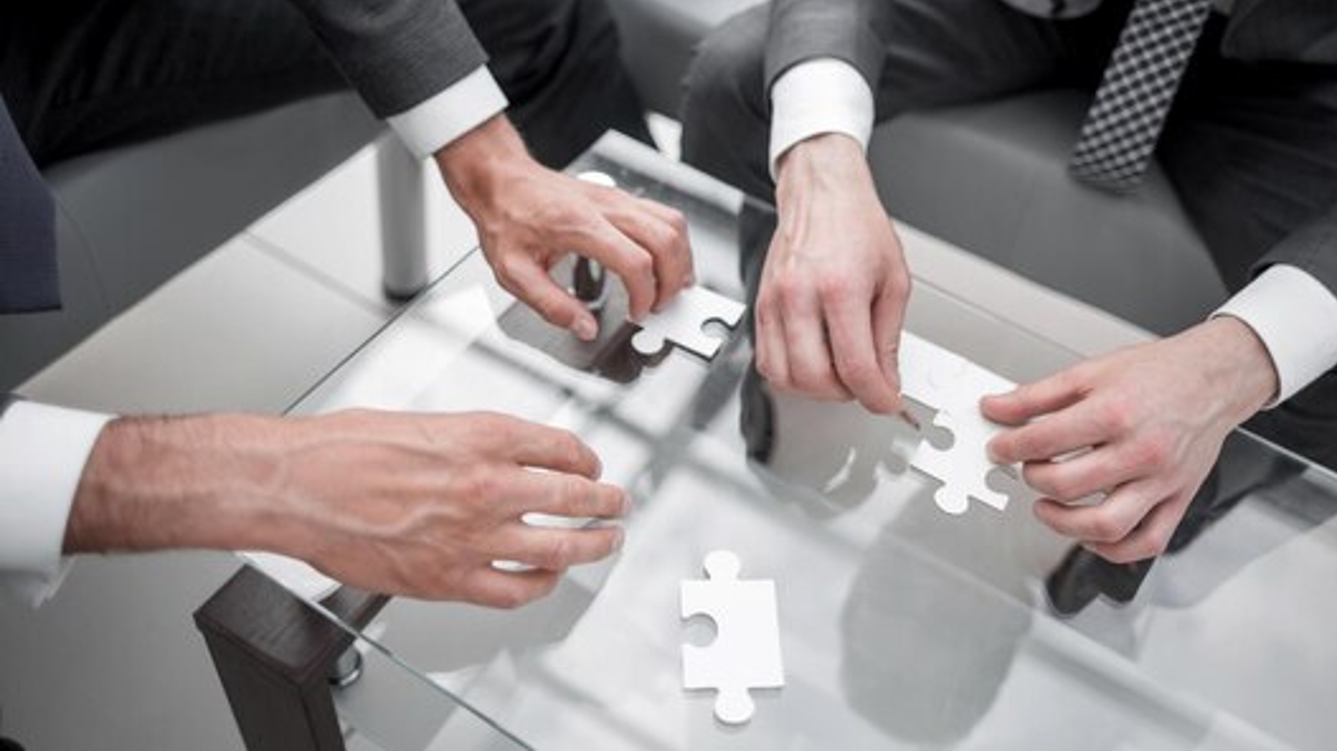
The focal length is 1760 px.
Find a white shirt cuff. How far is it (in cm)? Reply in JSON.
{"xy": [1295, 326], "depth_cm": 114.7}
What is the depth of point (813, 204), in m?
1.167
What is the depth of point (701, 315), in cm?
119.4
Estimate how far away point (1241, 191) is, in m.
1.360
